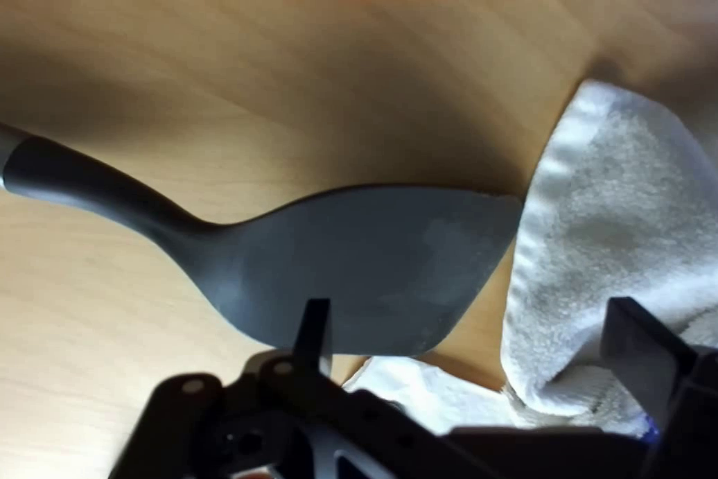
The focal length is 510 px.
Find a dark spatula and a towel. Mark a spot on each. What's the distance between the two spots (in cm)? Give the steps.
Dark spatula: pixel (388, 248), depth ≈ 19.1 cm
Towel: pixel (637, 231), depth ≈ 17.9 cm
Difference in the image plane ≈ 8.8 cm
Depth difference = 19.1 − 17.9 = 1.2 cm
Straight-line distance = √(difference in the image plane² + depth difference²) = √(8.8² + 1.2²) = 8.9 cm
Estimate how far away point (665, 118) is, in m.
0.18
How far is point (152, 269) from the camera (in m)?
0.22
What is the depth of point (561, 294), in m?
0.19
